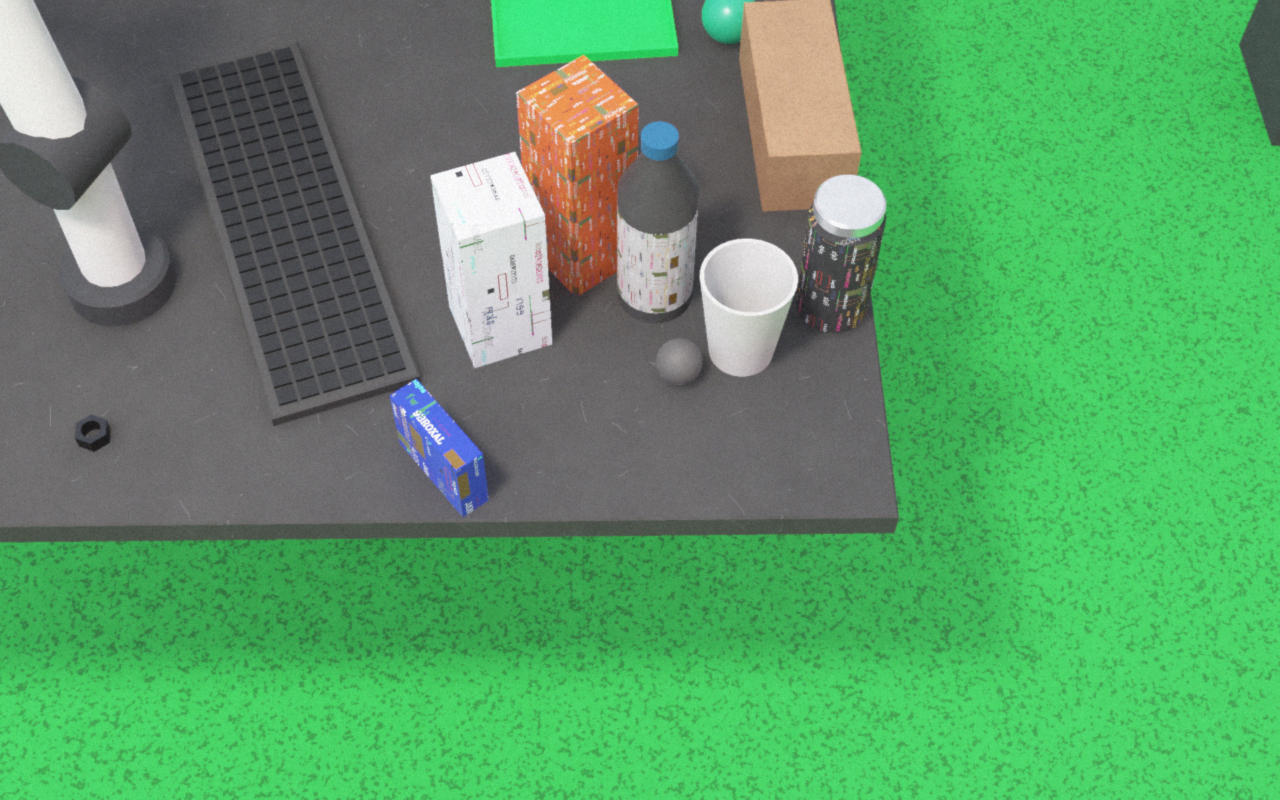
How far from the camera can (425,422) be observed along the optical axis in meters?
1.279

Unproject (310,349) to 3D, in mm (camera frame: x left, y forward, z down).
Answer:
(285, 1387, -44)

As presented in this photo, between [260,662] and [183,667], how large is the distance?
0.094m

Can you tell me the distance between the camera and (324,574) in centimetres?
205.1

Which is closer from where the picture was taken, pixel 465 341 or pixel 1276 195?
pixel 465 341

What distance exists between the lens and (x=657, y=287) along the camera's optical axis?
1385 mm

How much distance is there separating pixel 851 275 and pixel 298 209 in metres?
0.513

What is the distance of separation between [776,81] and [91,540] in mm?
732

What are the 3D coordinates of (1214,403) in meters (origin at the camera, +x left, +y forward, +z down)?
(-0.793, 2.214, 0.005)

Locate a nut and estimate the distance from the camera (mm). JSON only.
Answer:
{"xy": [89, 426], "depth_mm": 1353}

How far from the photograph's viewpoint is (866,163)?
245.5 cm

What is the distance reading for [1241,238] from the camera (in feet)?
7.809

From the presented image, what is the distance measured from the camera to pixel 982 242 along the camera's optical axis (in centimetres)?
237.0

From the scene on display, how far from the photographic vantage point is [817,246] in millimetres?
1336

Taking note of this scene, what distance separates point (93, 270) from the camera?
4.537 feet

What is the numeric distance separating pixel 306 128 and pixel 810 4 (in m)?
0.500

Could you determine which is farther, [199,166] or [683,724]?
[683,724]
